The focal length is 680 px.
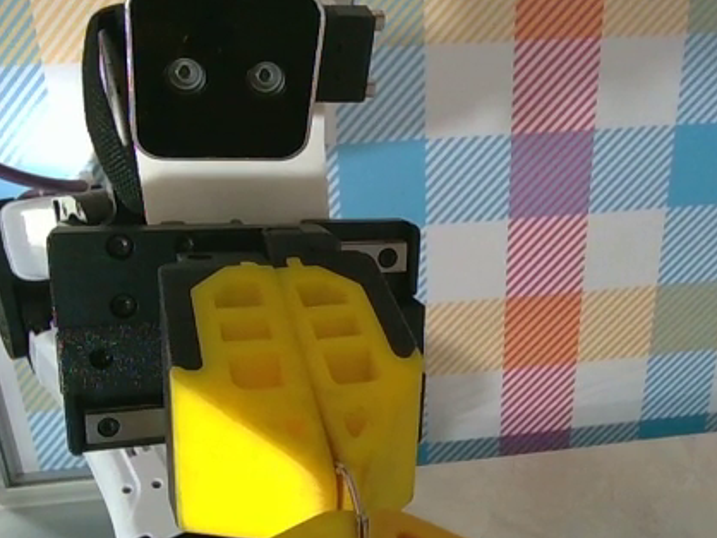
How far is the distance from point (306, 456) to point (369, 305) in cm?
4.5

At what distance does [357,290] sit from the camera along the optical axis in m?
0.151

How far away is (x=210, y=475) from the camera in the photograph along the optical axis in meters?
0.119

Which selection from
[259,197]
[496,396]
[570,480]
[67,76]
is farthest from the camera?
[496,396]

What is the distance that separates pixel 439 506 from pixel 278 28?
1.918ft

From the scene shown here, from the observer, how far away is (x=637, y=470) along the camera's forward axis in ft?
2.272

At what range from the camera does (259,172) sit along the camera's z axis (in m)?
0.187

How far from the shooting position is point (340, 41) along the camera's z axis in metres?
0.165

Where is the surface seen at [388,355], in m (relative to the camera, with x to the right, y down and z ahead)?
(0.006, 0.017, 0.134)

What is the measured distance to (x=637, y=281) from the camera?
747 mm

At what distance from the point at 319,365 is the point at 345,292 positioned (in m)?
0.026

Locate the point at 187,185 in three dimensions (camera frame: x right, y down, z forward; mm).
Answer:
(-46, -22, 183)

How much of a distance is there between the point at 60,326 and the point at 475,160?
0.564m

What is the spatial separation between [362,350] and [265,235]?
1.86 inches

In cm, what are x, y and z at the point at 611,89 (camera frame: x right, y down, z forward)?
(25.1, -17.7, 67.6)

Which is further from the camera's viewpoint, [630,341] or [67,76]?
[630,341]

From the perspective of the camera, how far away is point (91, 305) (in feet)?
0.536

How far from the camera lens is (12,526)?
0.643 metres

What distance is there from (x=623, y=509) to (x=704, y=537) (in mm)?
71

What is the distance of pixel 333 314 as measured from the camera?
0.468 feet

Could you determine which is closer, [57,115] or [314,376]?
[314,376]

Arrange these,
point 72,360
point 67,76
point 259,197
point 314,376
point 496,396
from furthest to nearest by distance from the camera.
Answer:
point 496,396, point 67,76, point 259,197, point 72,360, point 314,376

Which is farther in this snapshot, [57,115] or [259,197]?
[57,115]
